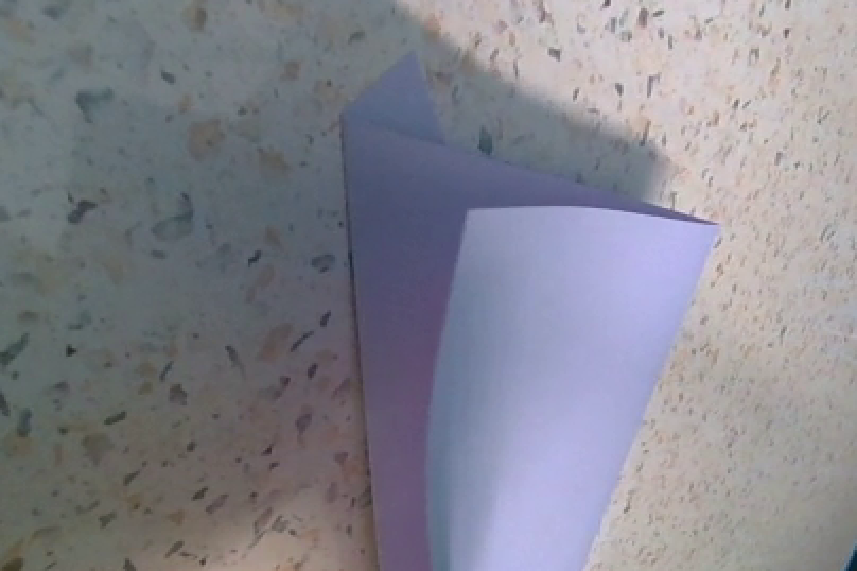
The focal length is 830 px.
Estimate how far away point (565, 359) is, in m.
0.14
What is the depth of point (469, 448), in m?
0.13
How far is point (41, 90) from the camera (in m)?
0.07
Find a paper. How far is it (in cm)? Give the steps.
Pixel: (525, 296)
Endpoints: (380, 557), (531, 170)
Size in the image = sqrt((531 - 380)^2 + (557 - 170)^2) = 415 px
Actual size ≈ 6.2 cm
Depth = focal length * actual size / size in the image = 830 * 6.2 / 415 = 12.4 cm
